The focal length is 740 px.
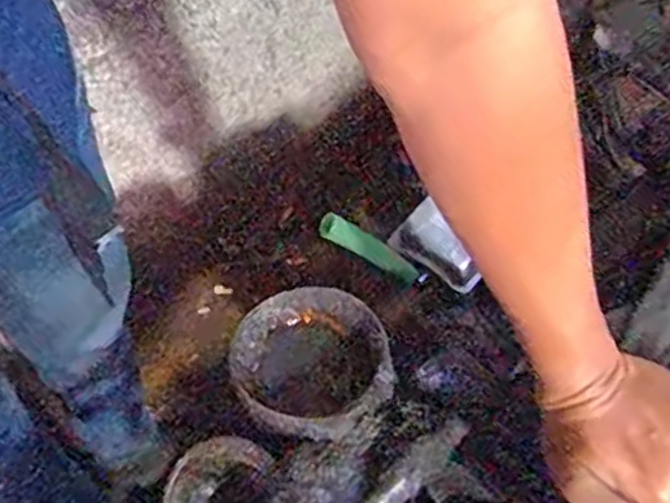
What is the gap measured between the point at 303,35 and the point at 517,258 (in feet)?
3.031

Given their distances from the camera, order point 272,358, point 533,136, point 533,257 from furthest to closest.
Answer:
point 272,358 > point 533,257 > point 533,136

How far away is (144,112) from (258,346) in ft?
1.963

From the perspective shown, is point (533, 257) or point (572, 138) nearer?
point (572, 138)

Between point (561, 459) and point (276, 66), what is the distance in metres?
0.936

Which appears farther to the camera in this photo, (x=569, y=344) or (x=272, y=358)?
(x=272, y=358)

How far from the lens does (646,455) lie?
386 mm

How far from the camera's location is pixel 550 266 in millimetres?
351

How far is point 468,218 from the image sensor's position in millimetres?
343

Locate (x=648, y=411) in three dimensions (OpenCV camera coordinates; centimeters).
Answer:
(17.3, 8.8, 40.0)

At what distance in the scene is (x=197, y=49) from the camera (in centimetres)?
106.6

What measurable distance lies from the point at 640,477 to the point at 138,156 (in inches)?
35.61

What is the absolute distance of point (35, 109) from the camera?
0.453 meters

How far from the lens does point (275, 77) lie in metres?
1.230

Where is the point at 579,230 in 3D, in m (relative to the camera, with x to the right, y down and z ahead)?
(0.117, -0.010, 0.349)

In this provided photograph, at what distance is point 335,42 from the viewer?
1237 mm

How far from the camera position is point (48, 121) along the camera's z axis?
1.528 feet

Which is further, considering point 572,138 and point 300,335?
point 300,335

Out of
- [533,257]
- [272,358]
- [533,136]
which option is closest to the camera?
[533,136]

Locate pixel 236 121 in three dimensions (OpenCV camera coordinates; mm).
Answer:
(-163, -216, 1236)

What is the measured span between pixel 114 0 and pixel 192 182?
0.398 meters

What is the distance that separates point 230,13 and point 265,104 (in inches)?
8.60

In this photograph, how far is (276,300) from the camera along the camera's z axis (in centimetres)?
60.2
